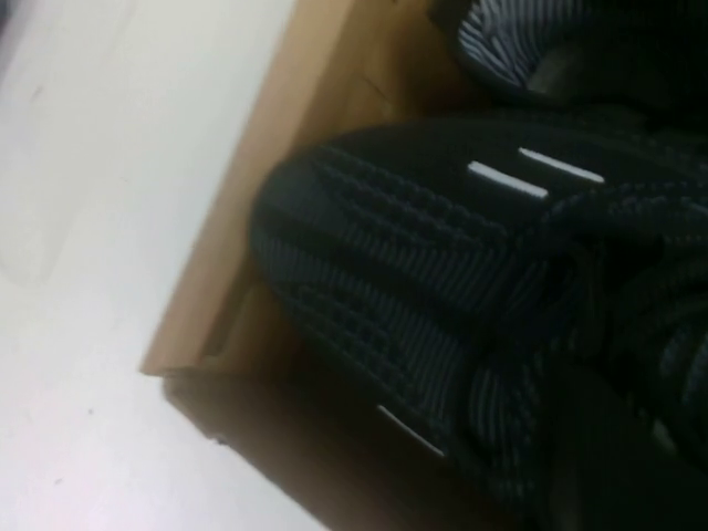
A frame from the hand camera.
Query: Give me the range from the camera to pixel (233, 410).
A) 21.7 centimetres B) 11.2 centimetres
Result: A) 21.7 centimetres
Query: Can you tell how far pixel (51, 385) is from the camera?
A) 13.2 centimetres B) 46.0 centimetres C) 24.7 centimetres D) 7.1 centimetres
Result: B) 46.0 centimetres
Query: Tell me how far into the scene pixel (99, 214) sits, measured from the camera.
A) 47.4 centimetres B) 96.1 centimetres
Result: A) 47.4 centimetres
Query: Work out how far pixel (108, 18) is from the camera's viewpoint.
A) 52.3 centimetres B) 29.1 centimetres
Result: A) 52.3 centimetres
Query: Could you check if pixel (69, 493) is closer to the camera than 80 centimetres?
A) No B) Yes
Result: B) Yes
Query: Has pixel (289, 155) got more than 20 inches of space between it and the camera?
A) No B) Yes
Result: A) No
